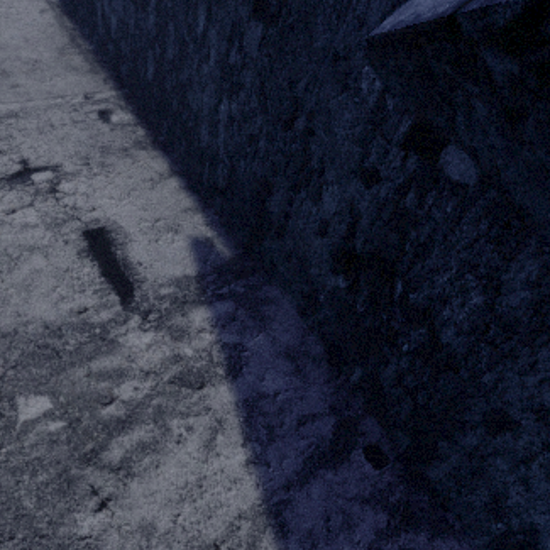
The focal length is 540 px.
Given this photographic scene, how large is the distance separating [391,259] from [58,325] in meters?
2.23

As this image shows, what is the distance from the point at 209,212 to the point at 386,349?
2.07m

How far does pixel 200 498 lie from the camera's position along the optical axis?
318 centimetres

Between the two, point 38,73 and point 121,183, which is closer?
point 121,183

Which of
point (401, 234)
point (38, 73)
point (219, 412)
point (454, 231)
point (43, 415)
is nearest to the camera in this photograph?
point (454, 231)

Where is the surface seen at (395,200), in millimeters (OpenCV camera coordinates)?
(677, -421, 3001)

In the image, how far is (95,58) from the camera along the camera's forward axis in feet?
19.2

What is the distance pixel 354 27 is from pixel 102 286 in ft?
8.03

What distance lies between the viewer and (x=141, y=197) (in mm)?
4652

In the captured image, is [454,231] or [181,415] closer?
[454,231]

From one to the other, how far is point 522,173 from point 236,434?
91.4 inches

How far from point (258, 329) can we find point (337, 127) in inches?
63.6

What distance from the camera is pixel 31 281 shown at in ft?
12.6

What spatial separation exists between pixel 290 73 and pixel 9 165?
2565 mm

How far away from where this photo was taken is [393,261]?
10.4ft

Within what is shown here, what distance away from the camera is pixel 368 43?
2.57m

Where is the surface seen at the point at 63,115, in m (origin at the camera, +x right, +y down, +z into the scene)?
(-1.96, -1.49, 5.10)

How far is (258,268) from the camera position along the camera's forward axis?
4.44m

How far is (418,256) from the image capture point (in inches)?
118

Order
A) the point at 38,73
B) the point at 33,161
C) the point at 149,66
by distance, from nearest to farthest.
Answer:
the point at 33,161 < the point at 149,66 < the point at 38,73

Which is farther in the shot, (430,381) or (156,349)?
(156,349)

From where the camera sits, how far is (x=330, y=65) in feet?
10.1

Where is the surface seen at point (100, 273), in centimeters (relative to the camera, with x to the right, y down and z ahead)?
(-127, -2, 404)
